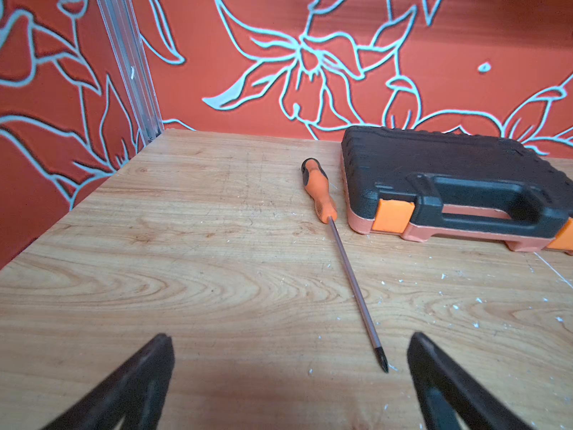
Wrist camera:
For this image, determine the depth of the spot at 307,173. (in cm) Tell me briefly. -> Estimated at 33.8 centimeters.
Is the spot at 268,22 nearer than 20 centimeters to the camera or not? (yes/no) -> no
I need the actual distance from the spot at 518,345 to the spot at 43,182, not the on-screen one. (in cm) Tell me briefly. -> Estimated: 51.8 centimeters.
Which one is more in the foreground, the spot at 43,182 or the spot at 69,404? Tell me briefly. -> The spot at 69,404, I think.
Depth of the spot at 518,345 from the viewer, in cm? Answer in a sentence. -> It's about 19.2 centimeters away.
